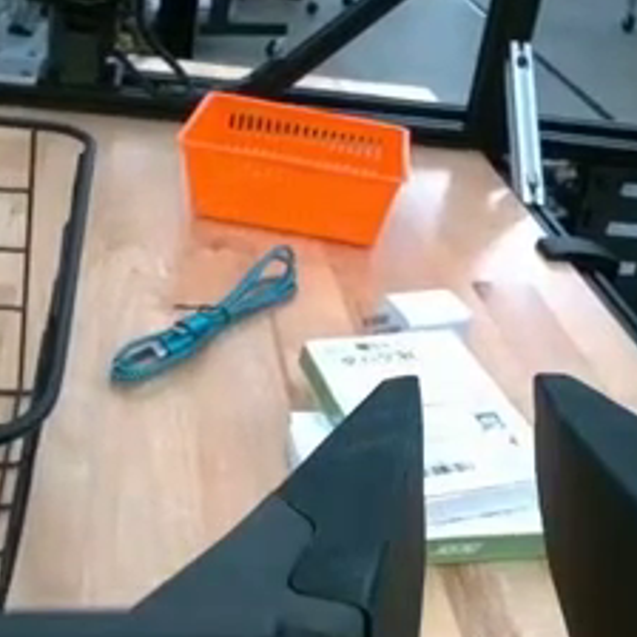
Verify: width of the red basket @ (300, 172) > 11 inches?
Options: No | Yes
No
The red basket @ (300, 172) is how far from the camera?
Options: 12 inches | 17 inches | 24 inches | 9 inches
24 inches
